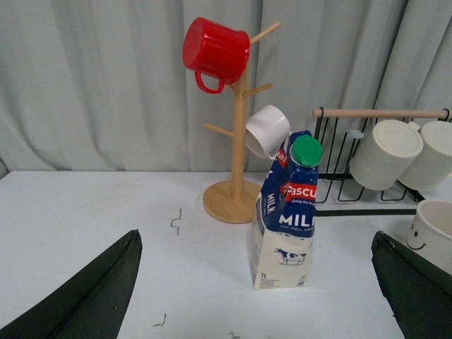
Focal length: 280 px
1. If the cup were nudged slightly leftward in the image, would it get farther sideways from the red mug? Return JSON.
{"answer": "no"}
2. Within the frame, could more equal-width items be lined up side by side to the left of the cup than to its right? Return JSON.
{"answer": "yes"}
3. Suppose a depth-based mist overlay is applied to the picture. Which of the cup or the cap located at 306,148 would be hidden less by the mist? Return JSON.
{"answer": "the cap"}
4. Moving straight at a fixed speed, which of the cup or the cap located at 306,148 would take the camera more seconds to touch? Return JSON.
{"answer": "the cup"}
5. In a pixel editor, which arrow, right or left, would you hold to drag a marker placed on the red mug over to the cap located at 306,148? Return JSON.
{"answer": "right"}
